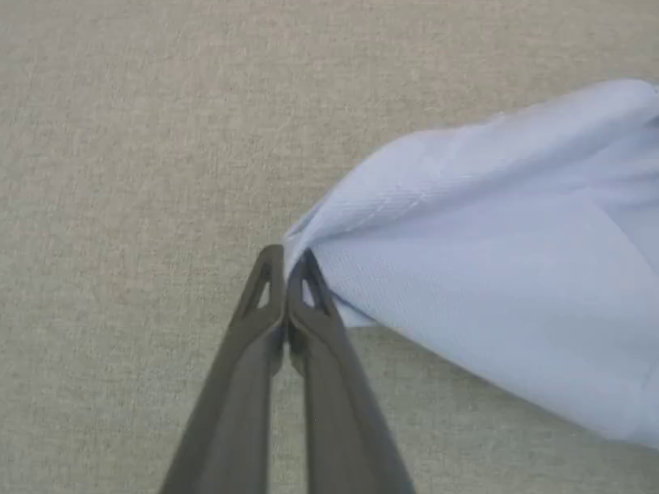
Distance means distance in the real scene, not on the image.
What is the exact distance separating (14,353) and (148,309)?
6.7 centimetres

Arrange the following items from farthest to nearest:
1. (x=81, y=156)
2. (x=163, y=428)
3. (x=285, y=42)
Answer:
(x=285, y=42), (x=81, y=156), (x=163, y=428)

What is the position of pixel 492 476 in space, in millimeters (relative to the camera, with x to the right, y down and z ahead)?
(65, 94, 173)

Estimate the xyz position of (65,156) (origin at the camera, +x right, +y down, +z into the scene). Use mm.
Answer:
(-141, -48, 190)

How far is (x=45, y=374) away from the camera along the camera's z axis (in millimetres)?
164

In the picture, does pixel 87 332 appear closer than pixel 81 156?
Yes

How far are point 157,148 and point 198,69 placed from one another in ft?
0.171

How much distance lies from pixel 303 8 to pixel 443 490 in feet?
0.822

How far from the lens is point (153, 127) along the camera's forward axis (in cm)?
19.6

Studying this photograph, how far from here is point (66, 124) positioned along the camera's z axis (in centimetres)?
19.5

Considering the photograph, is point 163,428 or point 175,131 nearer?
point 163,428

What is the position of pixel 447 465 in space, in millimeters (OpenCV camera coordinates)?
(48, 89, 172)

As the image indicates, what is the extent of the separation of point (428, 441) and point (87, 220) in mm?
186

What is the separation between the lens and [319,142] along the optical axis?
19.6cm

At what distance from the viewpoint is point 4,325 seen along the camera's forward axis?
6.61 inches

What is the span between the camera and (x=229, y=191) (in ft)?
0.616

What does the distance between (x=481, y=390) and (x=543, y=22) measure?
0.198 metres

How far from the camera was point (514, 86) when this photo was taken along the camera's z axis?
0.694 feet

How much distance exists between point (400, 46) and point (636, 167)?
0.403 ft

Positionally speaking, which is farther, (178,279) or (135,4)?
(135,4)

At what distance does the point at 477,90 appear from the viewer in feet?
0.688

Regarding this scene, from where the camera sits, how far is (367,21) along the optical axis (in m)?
0.220

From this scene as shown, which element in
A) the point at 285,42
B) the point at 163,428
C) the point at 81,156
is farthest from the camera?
the point at 285,42
